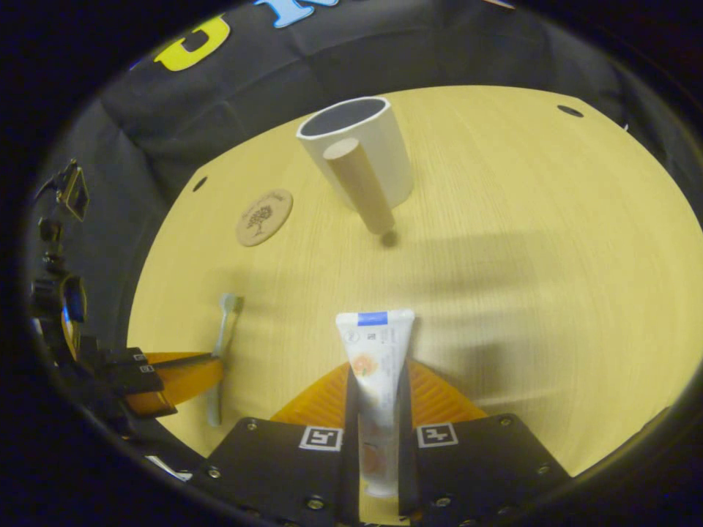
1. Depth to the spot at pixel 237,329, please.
217 mm
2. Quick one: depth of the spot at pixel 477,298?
142 mm
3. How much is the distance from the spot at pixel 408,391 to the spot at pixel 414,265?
105 mm
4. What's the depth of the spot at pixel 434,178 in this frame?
201 mm
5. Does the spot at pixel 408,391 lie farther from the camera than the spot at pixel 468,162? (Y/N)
N
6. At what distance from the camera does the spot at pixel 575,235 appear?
122 mm
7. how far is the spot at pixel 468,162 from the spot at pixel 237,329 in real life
307 mm
